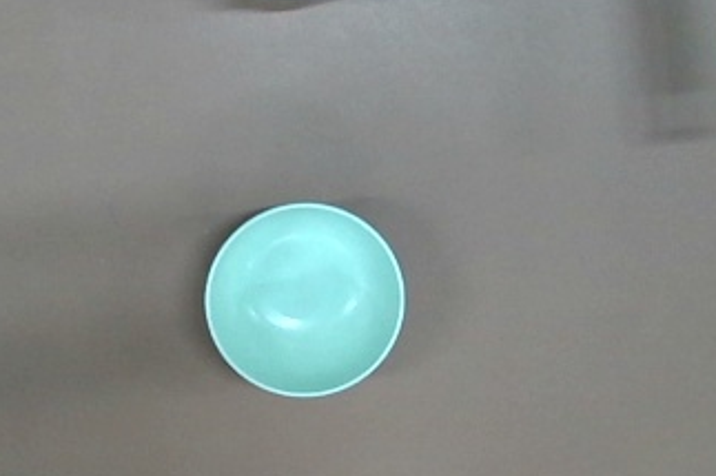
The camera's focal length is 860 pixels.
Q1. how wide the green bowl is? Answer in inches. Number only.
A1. 5.4

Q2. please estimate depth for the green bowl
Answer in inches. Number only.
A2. 24.5

